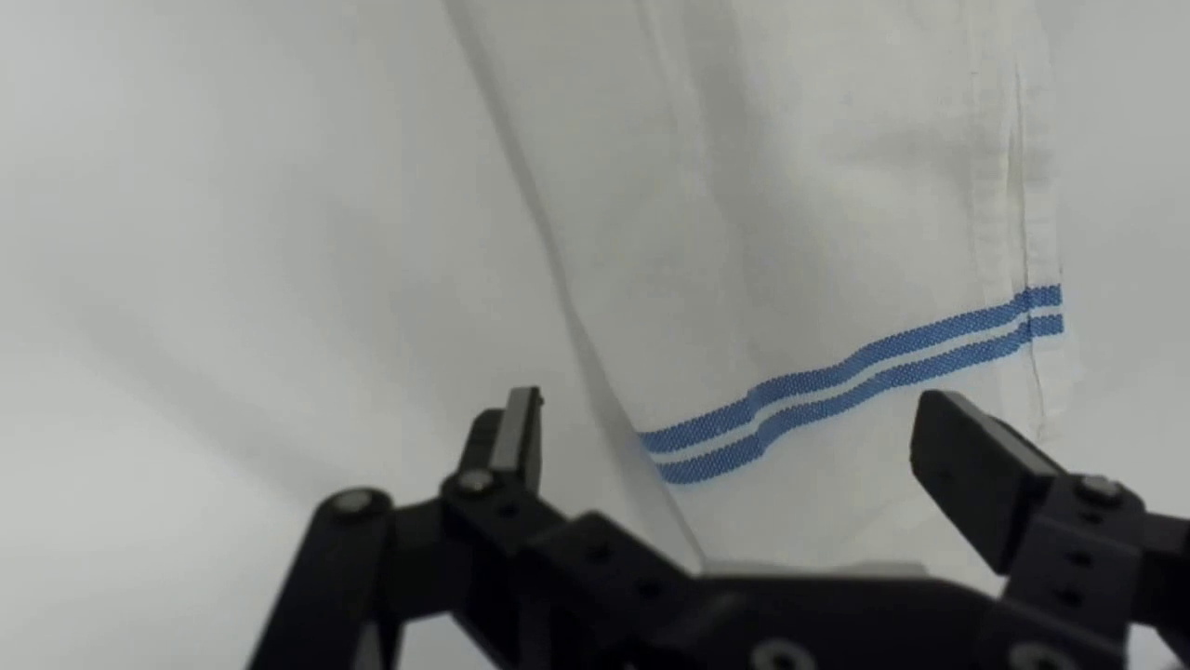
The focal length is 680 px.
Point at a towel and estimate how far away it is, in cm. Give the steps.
Position in the image: (837, 186)
Endpoints: (568, 293), (1061, 293)
Size in pixels = 1061 − 568 = 493 px
Actual size ≈ 21.7 cm
Distance from the camera = focal length × actual size ÷ size in pixels = 680 × 21.7 ÷ 493 = 29.9 cm
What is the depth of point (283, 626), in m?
0.082
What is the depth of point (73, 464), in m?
0.279
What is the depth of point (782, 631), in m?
0.076
